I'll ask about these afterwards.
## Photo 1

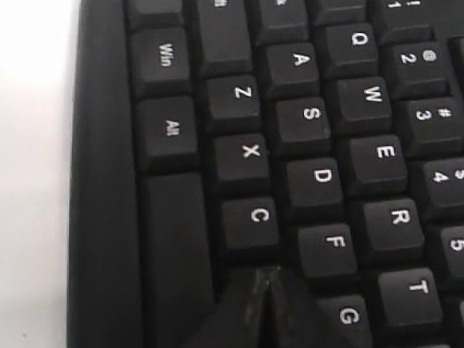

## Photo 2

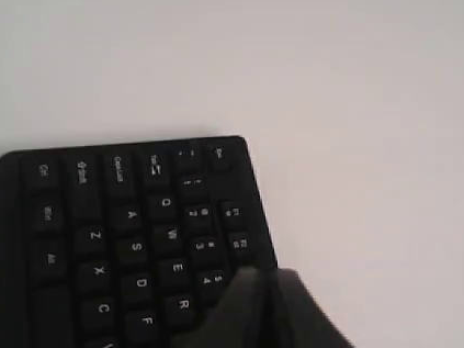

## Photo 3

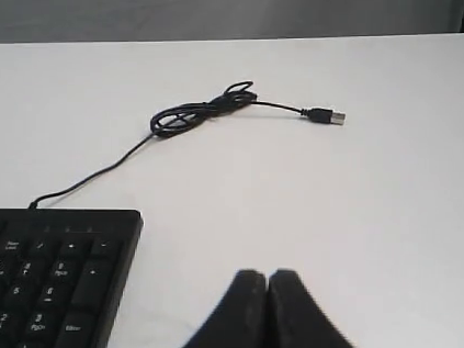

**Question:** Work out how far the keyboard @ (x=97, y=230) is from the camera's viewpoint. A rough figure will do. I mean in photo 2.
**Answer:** Somewhere near 278 mm.

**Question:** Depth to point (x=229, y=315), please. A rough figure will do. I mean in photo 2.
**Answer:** The camera is 92 mm from point (x=229, y=315).

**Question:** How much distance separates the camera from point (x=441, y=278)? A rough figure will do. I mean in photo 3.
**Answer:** Approximately 343 mm.

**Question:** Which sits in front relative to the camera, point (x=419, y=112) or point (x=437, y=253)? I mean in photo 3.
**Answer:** point (x=437, y=253)

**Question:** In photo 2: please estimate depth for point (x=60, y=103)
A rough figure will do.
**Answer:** 332 mm from the camera.

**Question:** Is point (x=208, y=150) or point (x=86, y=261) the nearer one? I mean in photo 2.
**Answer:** That would be point (x=86, y=261).

